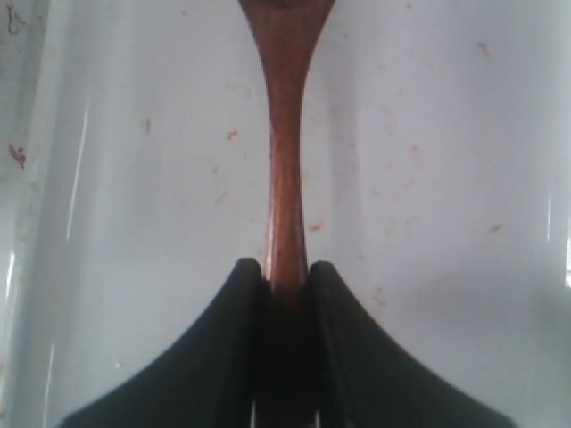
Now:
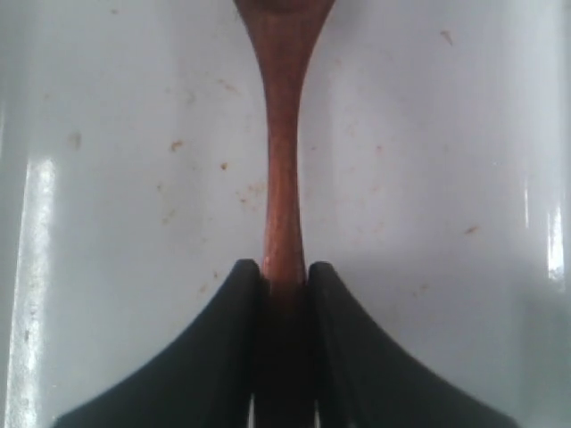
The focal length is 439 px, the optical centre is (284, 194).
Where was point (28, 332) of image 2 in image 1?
[103, 294]
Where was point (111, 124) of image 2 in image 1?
[182, 116]
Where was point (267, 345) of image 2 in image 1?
moved
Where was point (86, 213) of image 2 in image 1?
[157, 194]
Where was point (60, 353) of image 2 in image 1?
[130, 314]
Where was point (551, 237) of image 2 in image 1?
out of view
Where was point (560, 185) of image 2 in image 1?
out of view
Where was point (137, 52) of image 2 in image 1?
[209, 53]
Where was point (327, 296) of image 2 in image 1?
on the gripper
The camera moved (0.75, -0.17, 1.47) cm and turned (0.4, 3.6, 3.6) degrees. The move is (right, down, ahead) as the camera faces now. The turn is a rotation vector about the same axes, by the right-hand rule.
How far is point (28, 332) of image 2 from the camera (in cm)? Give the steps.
In image 1: (103, 294)
Lens distortion: small
With the camera's turn undone = (103, 294) rotated by (-0.4, -3.6, -3.6) degrees = (77, 312)
Parallax in x = 77 - 28 = 49 px
Pixels from centre = 77 - 284 = -207 px
Depth = (focal length · move right - pixels from centre · move ahead) / parallax = (439 · 0.75 - (-207) · 1.47) / 49 = (329.25 - (-304.29)) / 49 = 633.54 / 49 = 12.9 cm
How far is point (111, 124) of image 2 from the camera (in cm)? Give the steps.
In image 1: (182, 116)
Lens distortion: small
With the camera's turn undone = (182, 116) rotated by (-0.4, -3.6, -3.6) degrees = (148, 125)
Parallax in x = 148 - 111 = 37 px
Pixels from centre = 148 - 284 = -136 px
Depth = (focal length · move right - pixels from centre · move ahead) / parallax = (439 · 0.75 - (-136) · 1.47) / 37 = (329.25 - (-199.92)) / 37 = 529.17 / 37 = 14.3 cm
